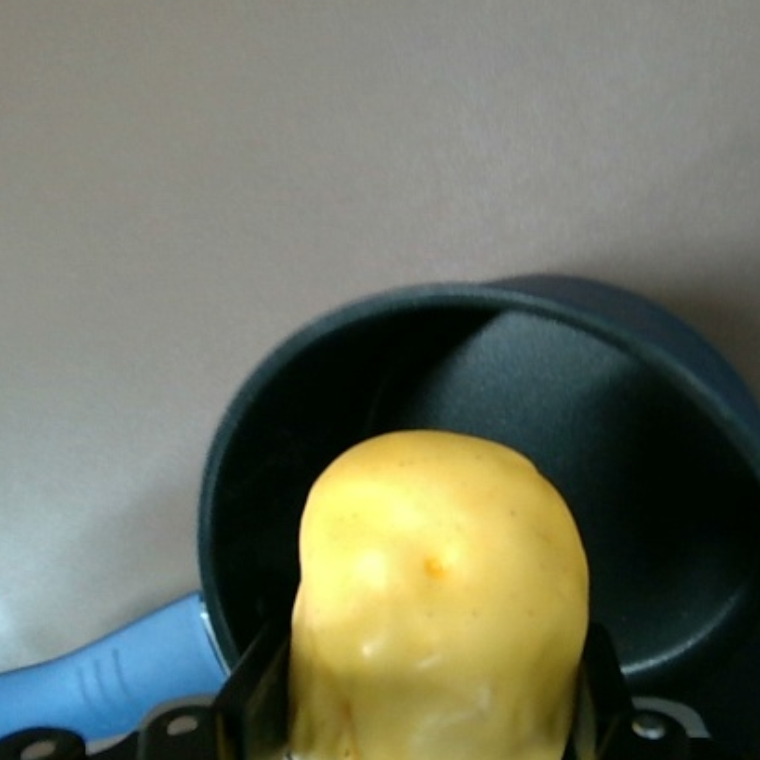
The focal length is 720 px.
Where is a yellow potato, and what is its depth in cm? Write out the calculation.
Location: (439, 610)
Edges: (291, 629), (583, 644)
Span in pixels = √((583 - 291)² + (644 - 629)²) = 292 px
Real span ≈ 5.8 cm
Depth = focal length × real span / span in pixels = 720 × 5.8 / 292 = 14.3 cm
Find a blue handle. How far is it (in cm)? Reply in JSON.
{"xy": [97, 690], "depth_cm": 22.9}
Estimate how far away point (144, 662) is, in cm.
22.8
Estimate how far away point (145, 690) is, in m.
0.227
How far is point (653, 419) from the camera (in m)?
0.241
